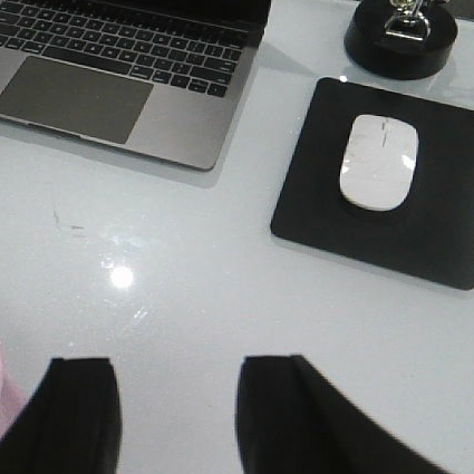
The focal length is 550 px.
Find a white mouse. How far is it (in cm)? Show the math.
Position in the image: (383, 146)
Opposite edges: (344, 155), (413, 171)
Span in pixels = √((413 - 344)² + (171 - 155)²) = 71 px
Physical span ≈ 5.7 cm
Distance from the camera = focal length × physical span / span in pixels = 550 × 5.7 / 71 = 44.2 cm
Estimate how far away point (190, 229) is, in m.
0.459
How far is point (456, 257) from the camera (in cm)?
44.1
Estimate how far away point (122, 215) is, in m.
0.466
